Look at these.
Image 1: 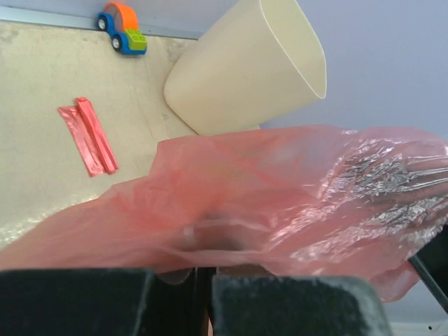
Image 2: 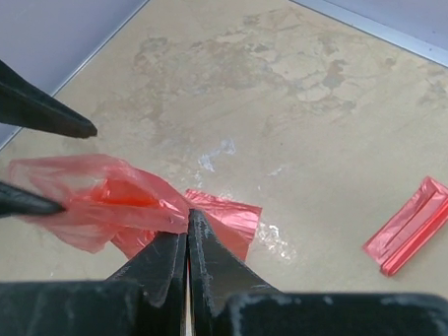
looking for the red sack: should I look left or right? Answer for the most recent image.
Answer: left
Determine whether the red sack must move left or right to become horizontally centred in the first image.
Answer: left
